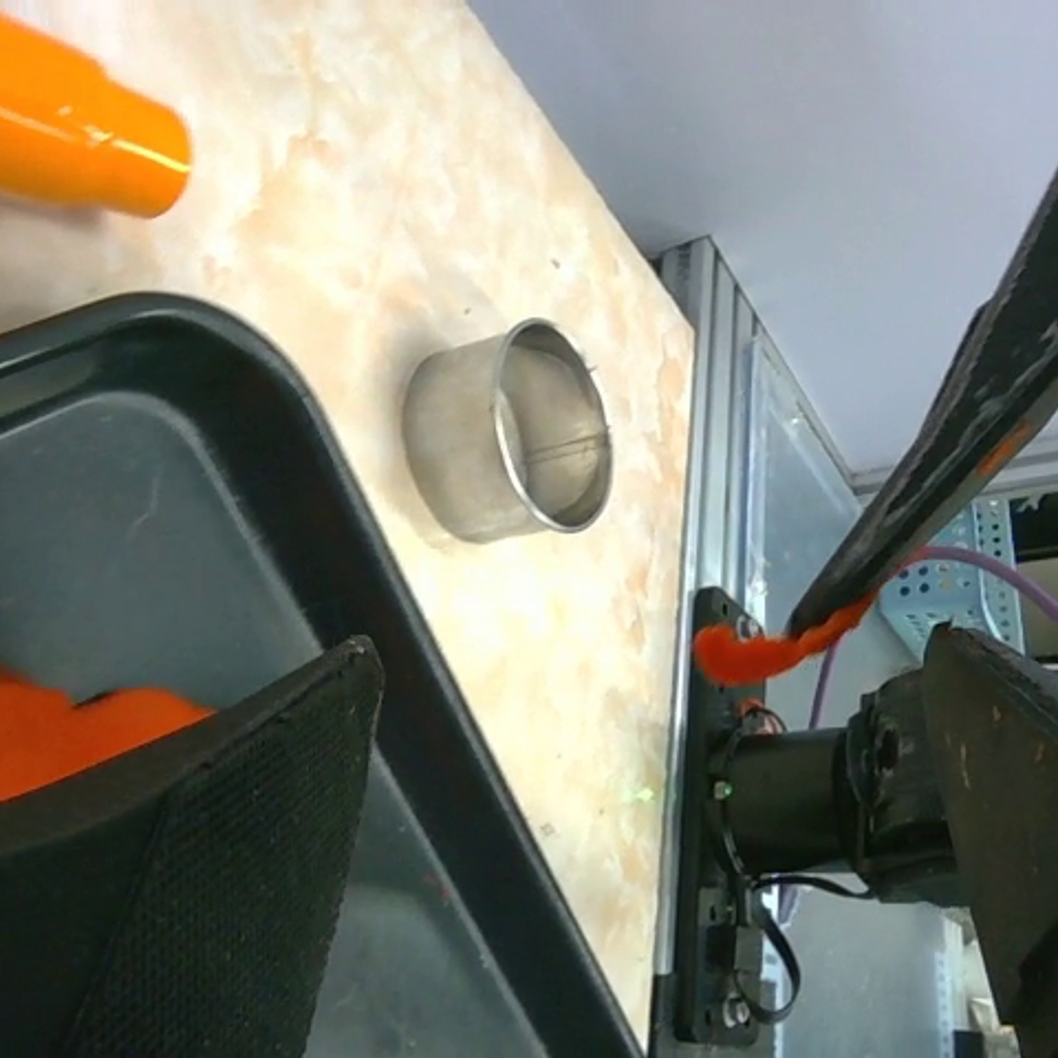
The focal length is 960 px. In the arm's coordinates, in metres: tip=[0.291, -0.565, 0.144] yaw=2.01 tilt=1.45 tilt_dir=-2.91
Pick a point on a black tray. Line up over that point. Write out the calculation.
Black tray: pixel (62, 505)
Going straight down, the gripper lands at: (665, 652)
Error right in the picture ≈ -0.036 m
Error up in the picture ≈ 0.040 m
Picture right, in the arm's axes = (cos(yaw), sin(yaw)) = (cos(2.01), sin(2.01)) = (-0.425, 0.905)
Picture up, in the arm's axes = (-sin(yaw), cos(yaw)) = (-0.905, -0.425)
Move = error right × picture right + error up × picture up = -0.036 × (-0.425, 0.905) + 0.040 × (-0.905, -0.425) = (-0.021, -0.050) m
New position = tip + move = (0.291, -0.565) + (-0.021, -0.050) = (0.270, -0.615) m
Distance to move = √((-0.021)² + (-0.050)²) = 0.054 m
Lined up before the move (within 0.02 m)? 0.054 ≥ 0.02, so no
